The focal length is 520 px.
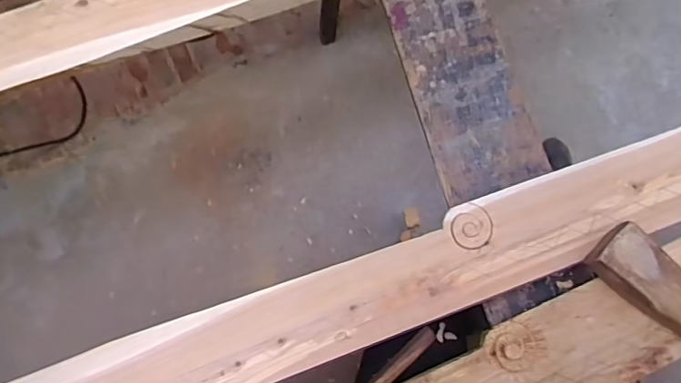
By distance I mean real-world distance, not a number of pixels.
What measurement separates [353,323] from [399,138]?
2.607 feet

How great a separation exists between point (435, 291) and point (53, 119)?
120.8 centimetres

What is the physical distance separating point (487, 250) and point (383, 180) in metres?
0.696

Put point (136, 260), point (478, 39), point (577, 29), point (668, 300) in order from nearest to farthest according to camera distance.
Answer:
point (668, 300), point (478, 39), point (136, 260), point (577, 29)

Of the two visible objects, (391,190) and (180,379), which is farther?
(391,190)

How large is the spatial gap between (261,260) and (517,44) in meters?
0.909

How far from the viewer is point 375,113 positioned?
135.5 centimetres

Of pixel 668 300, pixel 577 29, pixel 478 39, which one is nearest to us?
pixel 668 300

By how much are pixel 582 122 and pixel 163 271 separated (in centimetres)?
113.7

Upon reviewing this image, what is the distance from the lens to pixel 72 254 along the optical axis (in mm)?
1266

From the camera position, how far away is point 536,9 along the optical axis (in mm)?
1415

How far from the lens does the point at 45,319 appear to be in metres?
1.199

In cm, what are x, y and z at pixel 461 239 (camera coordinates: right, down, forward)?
(14.8, 5.8, 62.2)

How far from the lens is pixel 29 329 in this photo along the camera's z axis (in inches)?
46.86

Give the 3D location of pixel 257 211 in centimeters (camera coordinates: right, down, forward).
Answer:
(-19.9, 5.1, 127.9)

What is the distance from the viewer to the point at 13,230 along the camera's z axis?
1.310 m

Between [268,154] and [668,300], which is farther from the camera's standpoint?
[268,154]

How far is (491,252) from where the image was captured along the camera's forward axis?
613 millimetres

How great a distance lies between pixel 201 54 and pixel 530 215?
3.587 feet

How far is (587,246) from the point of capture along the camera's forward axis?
615mm

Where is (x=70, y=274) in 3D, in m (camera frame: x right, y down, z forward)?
(-0.620, 0.193, 1.246)

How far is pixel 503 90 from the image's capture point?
2.423 feet

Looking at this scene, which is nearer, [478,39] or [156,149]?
[478,39]
